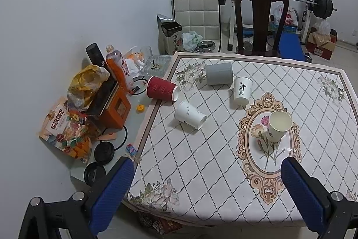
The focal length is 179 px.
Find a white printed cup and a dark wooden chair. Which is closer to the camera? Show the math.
White printed cup: at (242, 91), depth ≈ 62.3 cm
Dark wooden chair: at (260, 21), depth ≈ 125.6 cm
Depths: 62.3 < 125.6
Answer: white printed cup
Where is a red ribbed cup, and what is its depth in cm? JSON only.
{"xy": [162, 92], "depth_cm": 64.8}
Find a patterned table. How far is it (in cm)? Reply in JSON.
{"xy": [321, 141], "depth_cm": 52.5}
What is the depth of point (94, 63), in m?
0.592
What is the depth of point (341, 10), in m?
1.796
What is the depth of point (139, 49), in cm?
86.2
